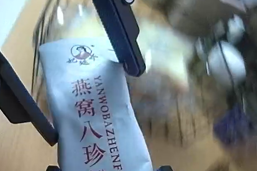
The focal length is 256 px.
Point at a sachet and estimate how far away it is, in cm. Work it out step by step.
Position in the image: (102, 138)
Endpoints: (58, 162), (147, 150)
Span in pixels = sqrt((147 - 58)^2 + (162 - 150)^2) = 90 px
Real span ≈ 4.9 cm
Depth = focal length * real span / span in pixels = 256 * 4.9 / 90 = 13.9 cm
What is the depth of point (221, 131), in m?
0.424
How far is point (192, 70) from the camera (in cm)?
49.9
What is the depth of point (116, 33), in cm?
14.9
